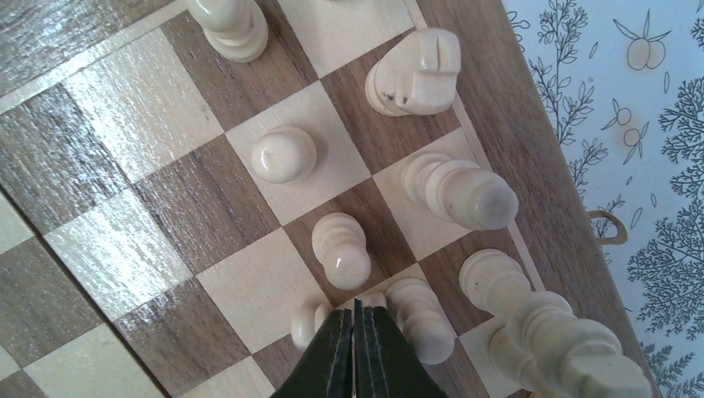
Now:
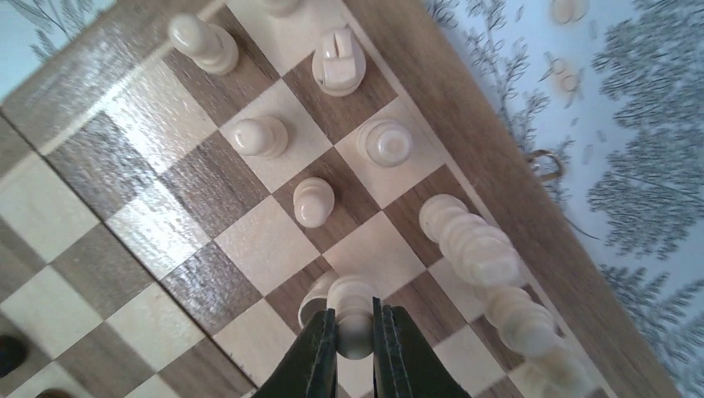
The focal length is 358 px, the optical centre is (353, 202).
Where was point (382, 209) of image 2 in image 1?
[418, 261]
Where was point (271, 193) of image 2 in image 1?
[282, 225]
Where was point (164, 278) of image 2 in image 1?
[119, 319]
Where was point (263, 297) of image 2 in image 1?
[251, 354]
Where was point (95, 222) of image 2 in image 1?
[29, 235]
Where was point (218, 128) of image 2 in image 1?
[225, 133]
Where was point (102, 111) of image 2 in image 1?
[60, 84]
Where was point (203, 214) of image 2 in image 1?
[187, 241]
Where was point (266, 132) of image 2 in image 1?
[301, 153]
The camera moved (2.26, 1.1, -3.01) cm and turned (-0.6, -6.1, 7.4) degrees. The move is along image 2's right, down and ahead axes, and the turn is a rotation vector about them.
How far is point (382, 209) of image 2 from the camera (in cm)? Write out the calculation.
In image 1: (418, 261)
Lens distortion: small
Corrected for the turn = (418, 261) rotated by (0.6, 6.1, -7.4) degrees = (465, 247)
Disparity in x = 465 - 382 = 83 px
Pixels from centre = 465 - 353 = 112 px
Depth = (focal length * move right - pixels from centre * move ahead) / disparity = (358 * 2.26 - 112 * (-3.01)) / 83 = (809.08 - (-337.12)) / 83 = 1146.2 / 83 = 13.8 cm
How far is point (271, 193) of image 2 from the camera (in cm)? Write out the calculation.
In image 1: (282, 225)
Lens distortion: small
Corrected for the turn = (282, 225) rotated by (0.6, 6.1, -7.4) degrees = (324, 227)
Disparity in x = 324 - 271 = 53 px
Pixels from centre = 324 - 353 = -29 px
Depth = (focal length * move right - pixels from centre * move ahead) / disparity = (358 * 2.26 - (-29) * (-3.01)) / 53 = (809.08 - 87.29) / 53 = 721.79 / 53 = 13.6 cm
